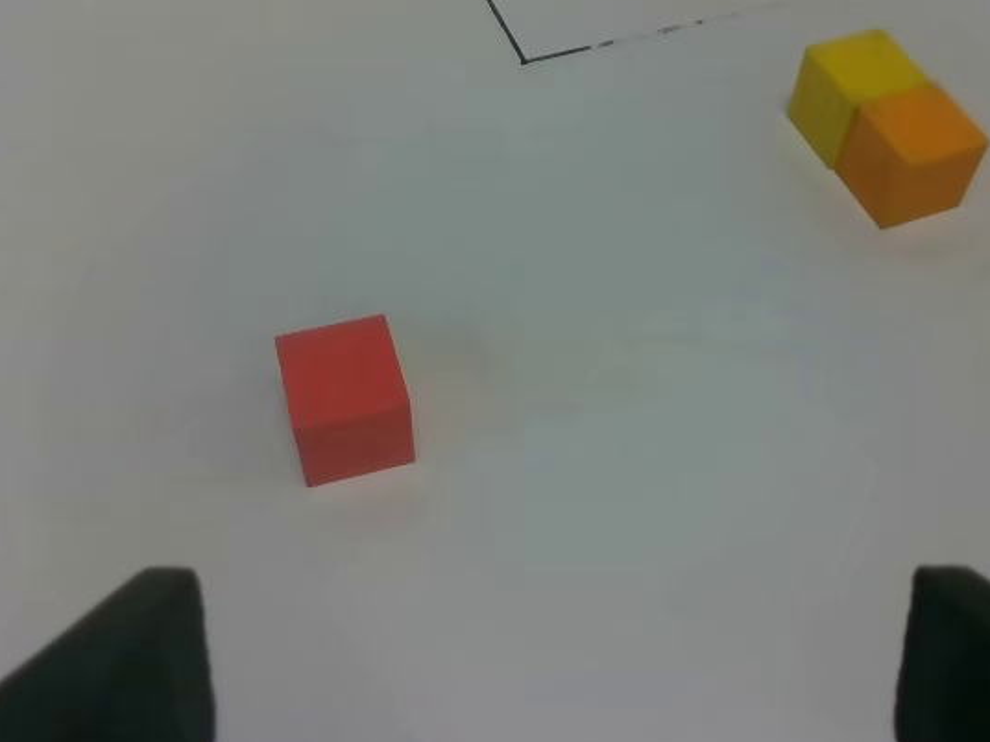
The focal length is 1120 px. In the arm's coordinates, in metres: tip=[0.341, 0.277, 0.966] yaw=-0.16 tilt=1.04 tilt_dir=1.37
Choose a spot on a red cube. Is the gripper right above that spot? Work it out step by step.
Red cube: pixel (346, 401)
Where the gripper would land: below the image
Gap right in the image ≈ -0.052 m
Gap up in the image ≈ 0.156 m
Image right, in the arm's axes = (cos(yaw), sin(yaw)) = (cos(-0.16), sin(-0.16)) = (0.987, -0.159)
Image up, in the arm's axes = (-sin(yaw), cos(yaw)) = (0.159, 0.987)
Move = gap right × image right + gap up × image up = -0.052 × (0.987, -0.159) + 0.156 × (0.159, 0.987) = (-0.027, 0.162) m
Goal = tip + move = (0.341, 0.277) + (-0.027, 0.162) = (0.314, 0.439) m
Distance to move = √((-0.027)² + 0.162²) = 0.164 m
Lined up (within 0.02 m)? 0.164 ≥ 0.02, so no
